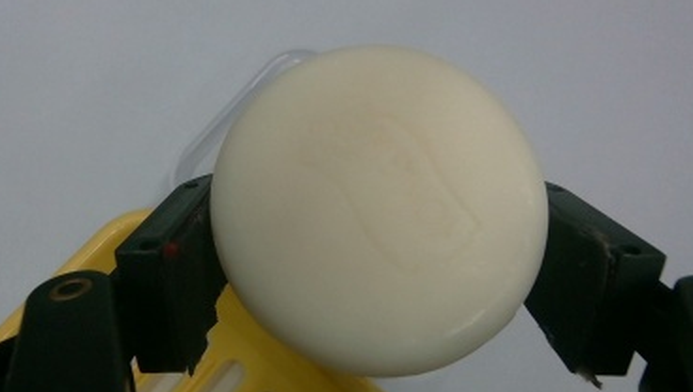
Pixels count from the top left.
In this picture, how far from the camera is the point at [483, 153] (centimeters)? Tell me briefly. The point at [483, 153] appears at a camera distance of 7.3 cm.
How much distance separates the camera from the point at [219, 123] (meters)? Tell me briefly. The point at [219, 123] lies at roughly 0.193 m from the camera.
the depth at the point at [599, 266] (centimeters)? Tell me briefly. In this image, the depth of the point at [599, 266] is roughly 7.1 cm.
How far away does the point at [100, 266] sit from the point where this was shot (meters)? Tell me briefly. The point at [100, 266] appears at a camera distance of 0.139 m.
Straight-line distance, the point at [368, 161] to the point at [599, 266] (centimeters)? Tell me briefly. The 3D distance between the point at [368, 161] and the point at [599, 266] comes to 4.3 cm.
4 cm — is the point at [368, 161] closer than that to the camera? No.
